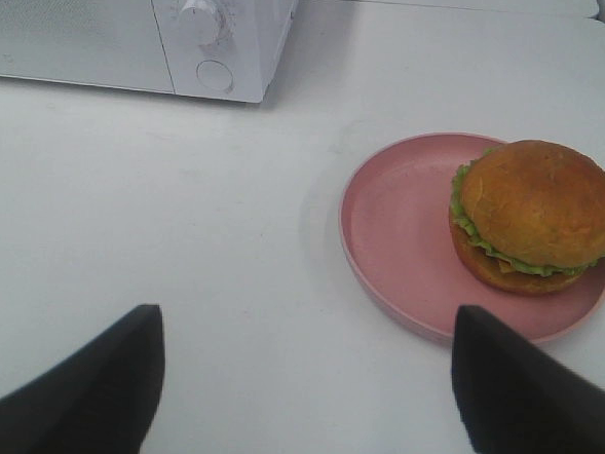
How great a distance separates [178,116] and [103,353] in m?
0.473

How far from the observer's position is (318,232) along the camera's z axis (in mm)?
440

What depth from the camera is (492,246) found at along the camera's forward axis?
0.361 metres

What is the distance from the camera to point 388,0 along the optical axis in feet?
2.193

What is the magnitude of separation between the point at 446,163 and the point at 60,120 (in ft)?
1.283

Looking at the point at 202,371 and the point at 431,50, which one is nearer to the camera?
the point at 202,371

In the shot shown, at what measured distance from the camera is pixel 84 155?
0.500 meters

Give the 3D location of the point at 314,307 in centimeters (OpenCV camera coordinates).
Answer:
(1.0, 6.2, 39.7)

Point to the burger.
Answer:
(536, 215)

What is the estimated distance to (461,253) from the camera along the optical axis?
39.9 centimetres

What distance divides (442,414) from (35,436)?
0.321 m

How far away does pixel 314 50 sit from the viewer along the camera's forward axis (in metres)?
0.604

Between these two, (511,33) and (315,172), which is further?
(511,33)

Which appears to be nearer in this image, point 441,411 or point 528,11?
point 441,411

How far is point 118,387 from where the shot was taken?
0.093m

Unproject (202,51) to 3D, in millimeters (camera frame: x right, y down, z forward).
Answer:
(-94, -166, 482)

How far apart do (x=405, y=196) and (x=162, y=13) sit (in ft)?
0.892

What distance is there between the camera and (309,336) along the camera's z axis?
382 millimetres
